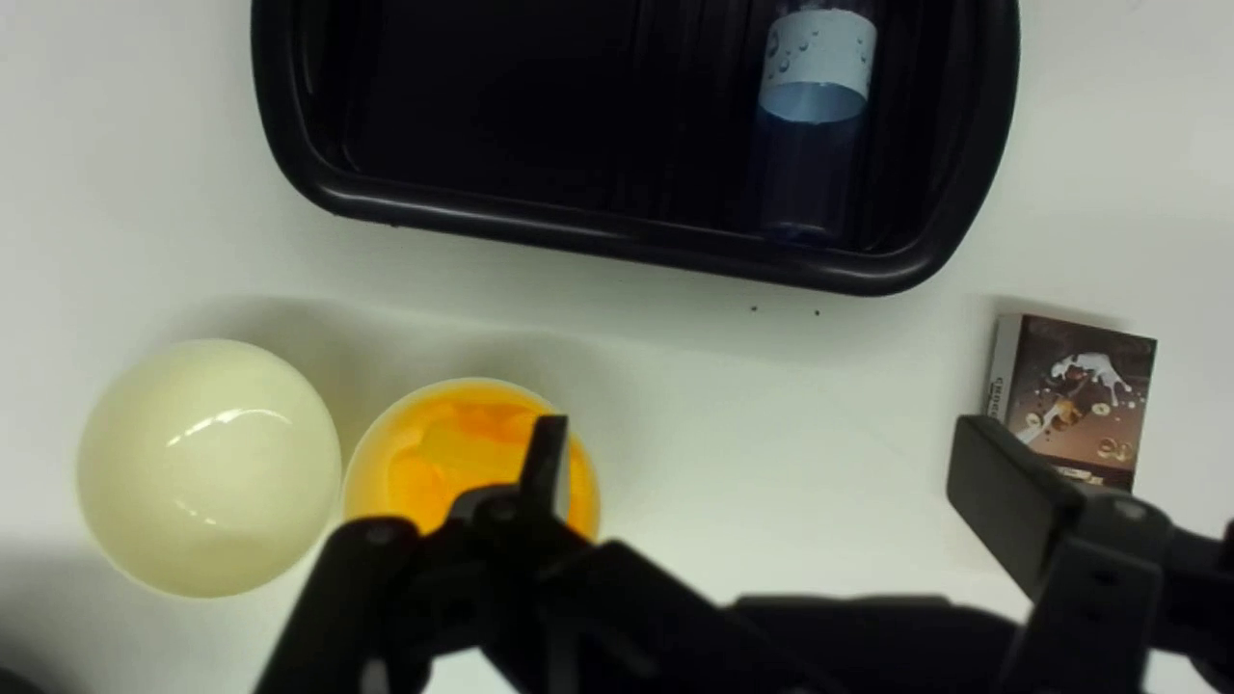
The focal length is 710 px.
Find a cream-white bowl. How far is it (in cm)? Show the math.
Position in the image: (208, 471)
Endpoints: (137, 363), (278, 576)
Apparent size = sqrt((278 - 137)**2 + (576 - 363)**2) = 255 px
Physical size ~ 8.1 cm
Depth = focal length * physical size / apparent size = 710 * 8.1 / 255 = 22.6 cm
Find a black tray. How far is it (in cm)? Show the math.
Position in the image: (577, 231)
Endpoints: (271, 147), (1003, 147)
Apparent size = 1003 - 271 = 732 px
Physical size ~ 24.4 cm
Depth = focal length * physical size / apparent size = 710 * 24.4 / 732 = 23.7 cm
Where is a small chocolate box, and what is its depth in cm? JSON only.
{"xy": [1084, 396], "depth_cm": 24.9}
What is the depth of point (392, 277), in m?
0.264
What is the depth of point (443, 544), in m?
0.115
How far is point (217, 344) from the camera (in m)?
0.225
